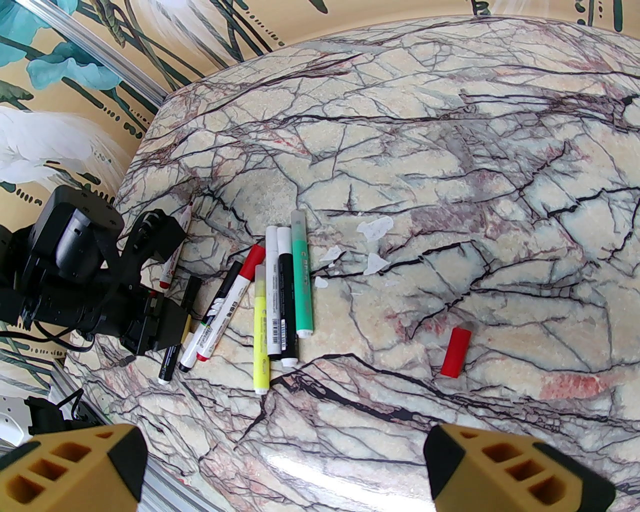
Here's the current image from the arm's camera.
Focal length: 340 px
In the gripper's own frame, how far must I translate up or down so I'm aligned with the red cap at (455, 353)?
8.0cm down
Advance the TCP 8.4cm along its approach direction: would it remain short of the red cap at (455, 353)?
yes
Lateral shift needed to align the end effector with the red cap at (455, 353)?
12.3cm right
